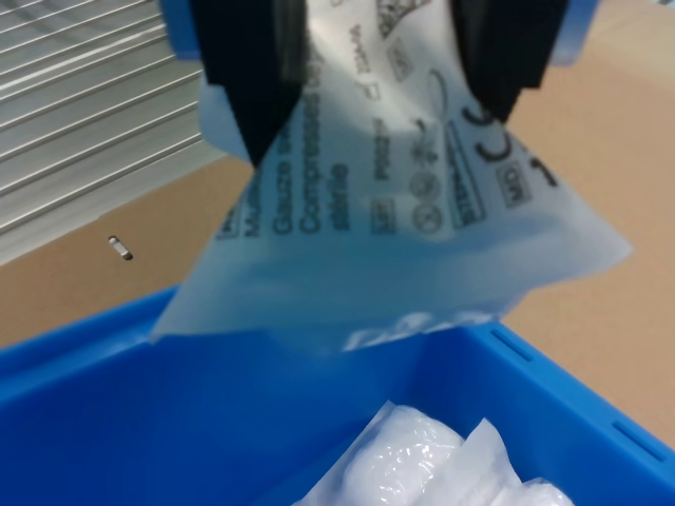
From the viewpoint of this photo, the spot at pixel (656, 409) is 32.3 cm away.
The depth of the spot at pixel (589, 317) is 36.4 cm.
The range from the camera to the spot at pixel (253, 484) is 28.7 cm.
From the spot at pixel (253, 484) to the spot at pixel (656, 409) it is 19.8 cm.
